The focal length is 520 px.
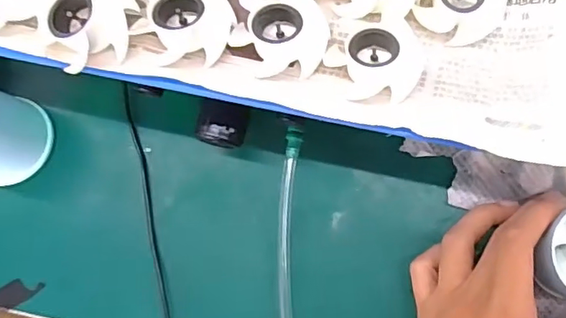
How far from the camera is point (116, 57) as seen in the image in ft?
0.836

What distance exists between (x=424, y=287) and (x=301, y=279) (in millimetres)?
72

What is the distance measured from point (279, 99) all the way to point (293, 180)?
0.286ft

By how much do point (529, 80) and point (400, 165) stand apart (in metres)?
0.111

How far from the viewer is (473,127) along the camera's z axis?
8.56 inches

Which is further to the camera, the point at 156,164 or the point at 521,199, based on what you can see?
the point at 156,164

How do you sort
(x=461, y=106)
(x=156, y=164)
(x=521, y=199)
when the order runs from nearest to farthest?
(x=461, y=106) < (x=521, y=199) < (x=156, y=164)

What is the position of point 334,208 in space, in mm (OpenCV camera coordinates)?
(33, 30, 318)

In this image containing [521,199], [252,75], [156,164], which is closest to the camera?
[252,75]

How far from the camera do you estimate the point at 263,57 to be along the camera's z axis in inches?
9.72

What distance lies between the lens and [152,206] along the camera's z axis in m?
0.345

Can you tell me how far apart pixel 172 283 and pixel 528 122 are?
226 mm

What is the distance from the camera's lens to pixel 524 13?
0.229 metres

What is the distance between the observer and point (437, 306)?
0.273m

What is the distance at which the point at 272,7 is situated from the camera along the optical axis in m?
0.242

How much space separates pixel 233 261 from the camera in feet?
1.069

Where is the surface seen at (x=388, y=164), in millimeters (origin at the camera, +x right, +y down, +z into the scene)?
(66, 3, 316)

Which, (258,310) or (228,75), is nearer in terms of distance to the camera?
(228,75)

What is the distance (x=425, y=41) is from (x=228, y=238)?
0.168 metres

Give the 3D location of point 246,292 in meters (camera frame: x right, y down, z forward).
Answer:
(-0.018, 0.077, 0.319)

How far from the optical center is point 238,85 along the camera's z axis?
244 millimetres

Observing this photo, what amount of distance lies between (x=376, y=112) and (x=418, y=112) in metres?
0.019

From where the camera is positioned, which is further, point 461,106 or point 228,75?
point 228,75
